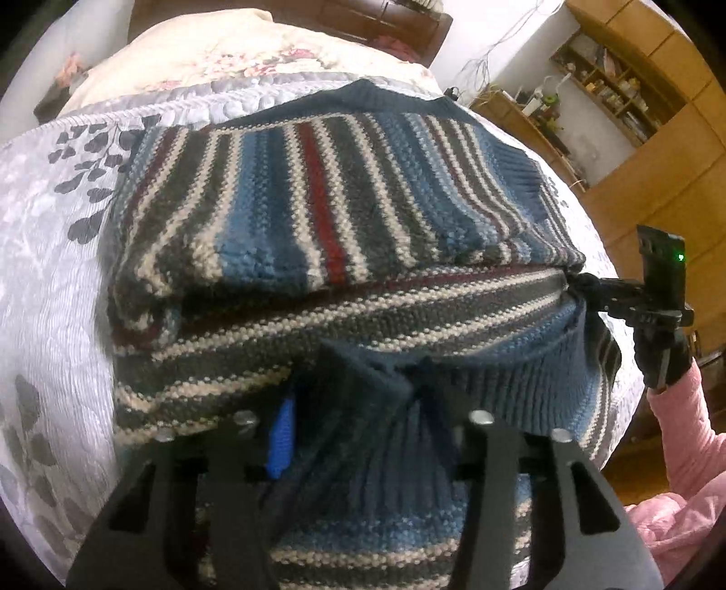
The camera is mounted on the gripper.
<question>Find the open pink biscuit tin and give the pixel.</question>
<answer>no open pink biscuit tin in view</answer>
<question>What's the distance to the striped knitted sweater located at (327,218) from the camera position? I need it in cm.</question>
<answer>13.3</answer>
